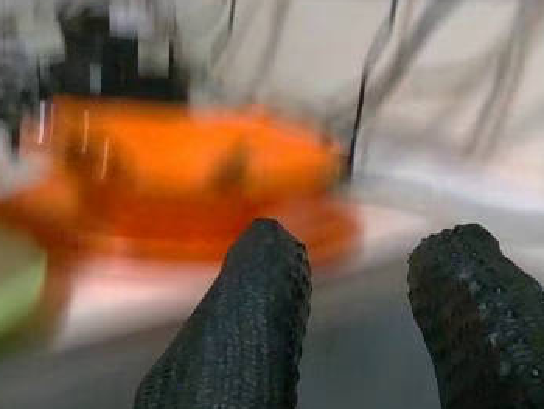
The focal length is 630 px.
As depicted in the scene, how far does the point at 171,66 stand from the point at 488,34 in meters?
0.403

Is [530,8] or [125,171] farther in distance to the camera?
[530,8]

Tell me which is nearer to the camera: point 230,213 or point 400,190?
point 230,213

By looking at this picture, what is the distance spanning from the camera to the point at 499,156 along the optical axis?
1.551 ft

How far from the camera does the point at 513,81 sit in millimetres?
456

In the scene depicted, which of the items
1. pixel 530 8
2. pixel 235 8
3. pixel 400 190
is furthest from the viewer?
pixel 235 8

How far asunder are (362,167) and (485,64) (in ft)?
0.464

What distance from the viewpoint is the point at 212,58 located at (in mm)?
748

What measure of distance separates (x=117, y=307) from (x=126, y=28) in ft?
1.604

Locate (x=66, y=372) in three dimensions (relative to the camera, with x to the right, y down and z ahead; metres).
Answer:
(-0.081, 0.066, 0.256)

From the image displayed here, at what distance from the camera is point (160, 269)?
338mm

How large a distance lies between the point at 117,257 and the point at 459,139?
11.66 inches

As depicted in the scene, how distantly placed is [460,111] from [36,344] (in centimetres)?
36.2

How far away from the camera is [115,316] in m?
0.301

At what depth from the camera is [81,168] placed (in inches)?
12.57

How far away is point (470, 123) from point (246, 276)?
447 millimetres

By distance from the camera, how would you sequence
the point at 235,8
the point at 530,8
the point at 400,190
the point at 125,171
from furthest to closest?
the point at 235,8
the point at 400,190
the point at 530,8
the point at 125,171

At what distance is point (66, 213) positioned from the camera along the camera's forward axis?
1.161ft

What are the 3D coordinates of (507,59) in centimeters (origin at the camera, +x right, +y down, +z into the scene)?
(17.7, -10.9, 45.6)

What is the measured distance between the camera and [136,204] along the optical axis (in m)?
0.322

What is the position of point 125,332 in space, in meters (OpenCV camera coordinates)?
(-0.066, 0.057, 0.289)

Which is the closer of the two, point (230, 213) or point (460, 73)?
point (230, 213)

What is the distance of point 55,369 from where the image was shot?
0.257 meters
